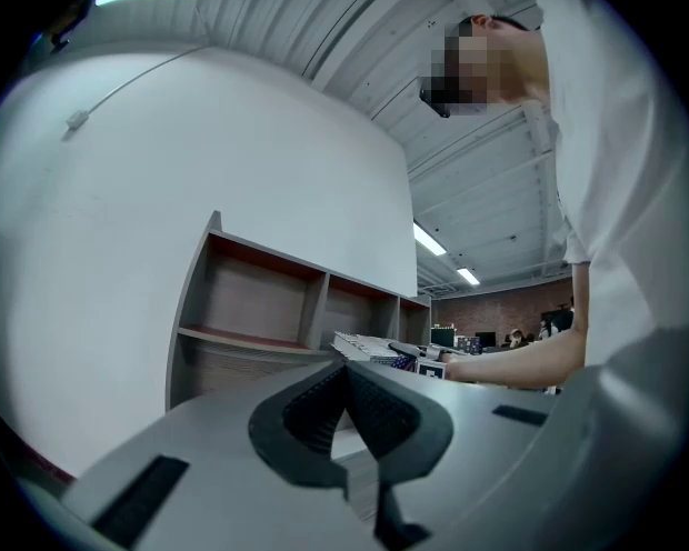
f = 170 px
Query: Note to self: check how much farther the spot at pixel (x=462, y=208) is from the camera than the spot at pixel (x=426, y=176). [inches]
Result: 13.9 inches.
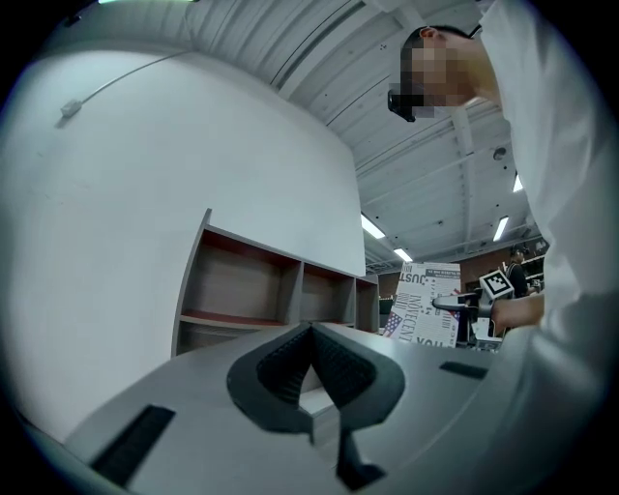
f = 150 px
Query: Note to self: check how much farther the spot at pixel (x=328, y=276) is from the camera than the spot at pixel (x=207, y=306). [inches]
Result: 12.3 inches.
